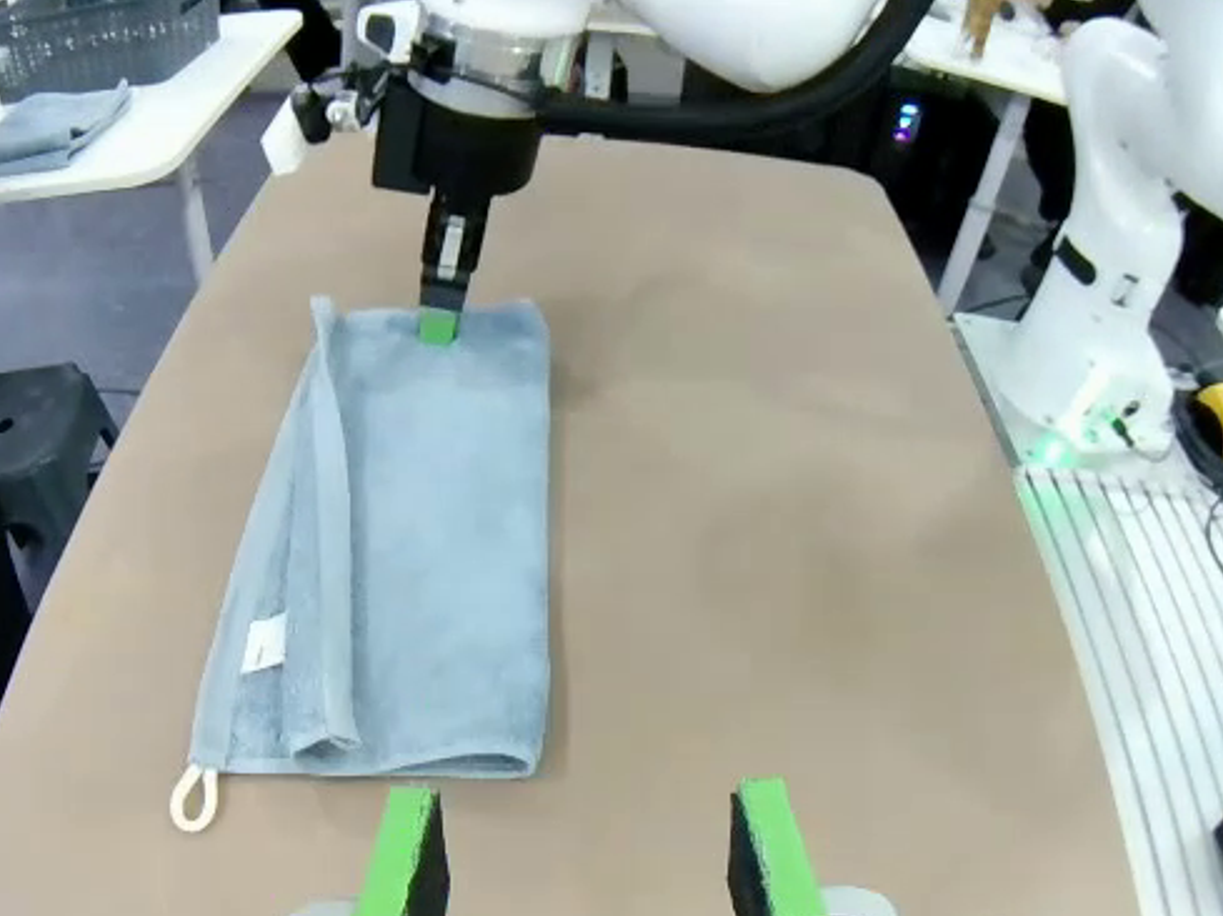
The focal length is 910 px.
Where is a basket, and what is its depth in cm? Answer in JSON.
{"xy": [103, 28], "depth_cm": 88.4}
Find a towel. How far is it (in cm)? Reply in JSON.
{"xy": [381, 646], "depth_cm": 45.3}
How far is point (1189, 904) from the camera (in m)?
0.533
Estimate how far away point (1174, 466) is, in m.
0.821
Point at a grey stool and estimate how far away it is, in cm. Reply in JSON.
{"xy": [36, 421], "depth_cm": 120.7}
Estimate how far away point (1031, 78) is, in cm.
151.2
